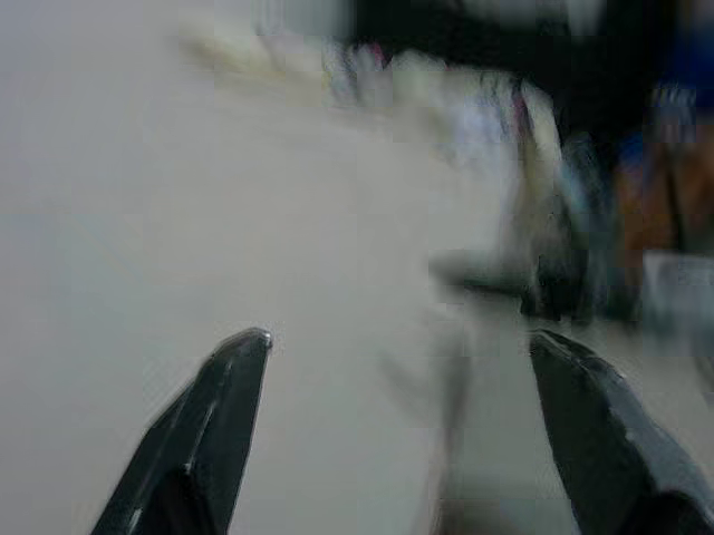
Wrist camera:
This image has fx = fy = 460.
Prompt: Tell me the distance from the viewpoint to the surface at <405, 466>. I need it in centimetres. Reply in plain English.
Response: Along the camera's viewing axis, the surface at <405, 466> is 27.7 cm out.

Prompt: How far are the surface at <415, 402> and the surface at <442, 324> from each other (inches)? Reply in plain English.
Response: Going straight from the surface at <415, 402> to the surface at <442, 324> covers 3.3 in.

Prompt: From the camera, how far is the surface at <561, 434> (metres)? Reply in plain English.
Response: Measured from the camera, the surface at <561, 434> is 0.092 m away.

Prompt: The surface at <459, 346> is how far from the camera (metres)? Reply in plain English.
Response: The z-distance from the camera to the surface at <459, 346> is 0.364 m.

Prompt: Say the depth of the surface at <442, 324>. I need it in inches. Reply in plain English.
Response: The estimated depth of the surface at <442, 324> from the camera is 14.9 in.

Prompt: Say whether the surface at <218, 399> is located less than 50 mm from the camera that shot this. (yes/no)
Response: No

